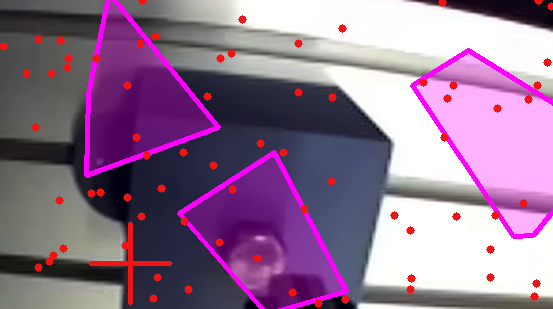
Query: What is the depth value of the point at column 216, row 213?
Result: 8.2 inches
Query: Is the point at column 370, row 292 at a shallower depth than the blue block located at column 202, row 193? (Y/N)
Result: N
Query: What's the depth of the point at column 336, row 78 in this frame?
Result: 10.8 inches
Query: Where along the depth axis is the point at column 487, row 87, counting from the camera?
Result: 11.2 inches
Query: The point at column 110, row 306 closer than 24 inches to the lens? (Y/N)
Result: Y
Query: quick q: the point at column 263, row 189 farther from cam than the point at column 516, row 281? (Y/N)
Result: N
